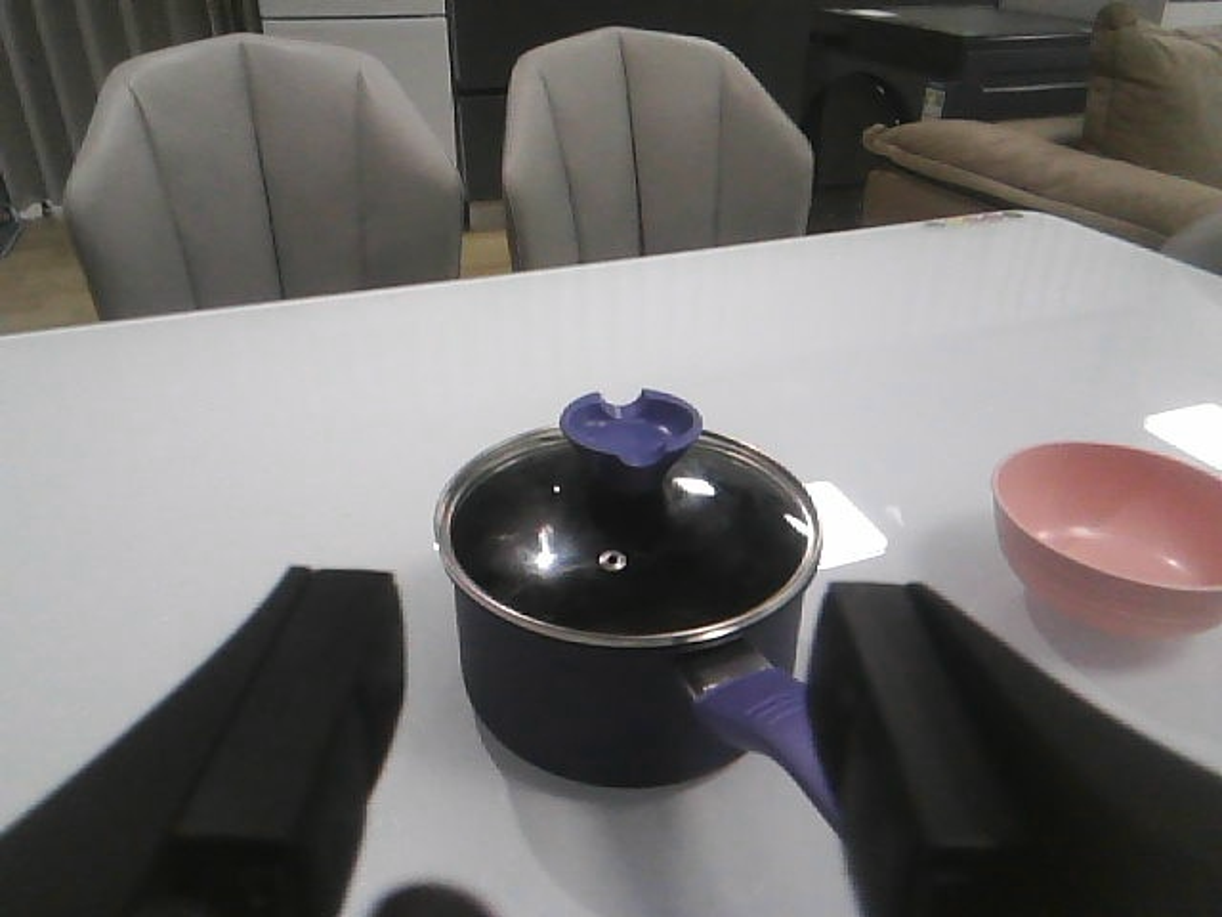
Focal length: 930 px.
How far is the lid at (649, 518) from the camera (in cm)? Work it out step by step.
Real size ≈ 17.1 cm
Edge pixels: (437, 539), (811, 503)
Apparent size = √((811 - 437)² + (539 - 503)²) = 376 px
Distance = focal length · real size / apparent size = 930 · 17.1 / 376 = 42.3 cm
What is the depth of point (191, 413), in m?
0.684
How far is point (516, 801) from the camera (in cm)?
39.1
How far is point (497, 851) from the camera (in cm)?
37.1
